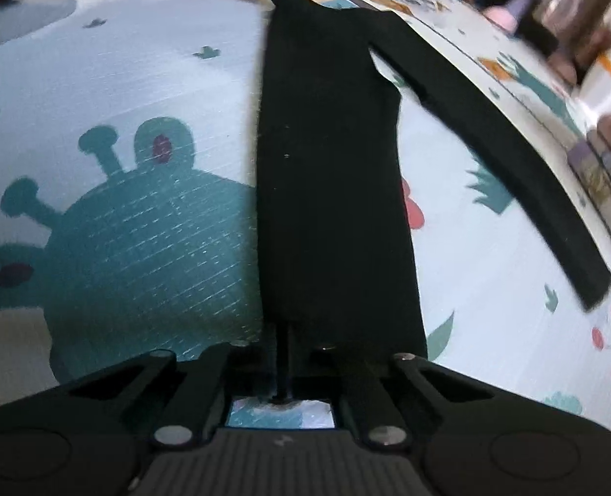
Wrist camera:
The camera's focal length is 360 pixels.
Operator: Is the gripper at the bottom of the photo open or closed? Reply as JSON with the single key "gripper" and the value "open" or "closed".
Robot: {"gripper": "closed"}
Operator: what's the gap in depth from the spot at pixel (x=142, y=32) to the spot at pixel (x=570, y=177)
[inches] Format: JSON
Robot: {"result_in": 4.5}
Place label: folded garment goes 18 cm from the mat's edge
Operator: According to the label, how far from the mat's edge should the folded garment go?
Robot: 18 cm
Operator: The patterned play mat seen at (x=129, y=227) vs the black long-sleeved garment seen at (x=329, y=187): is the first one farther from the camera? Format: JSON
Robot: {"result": false}
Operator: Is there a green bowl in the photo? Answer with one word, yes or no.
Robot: No
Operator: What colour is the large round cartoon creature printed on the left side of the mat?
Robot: The cartoon creature is teal.
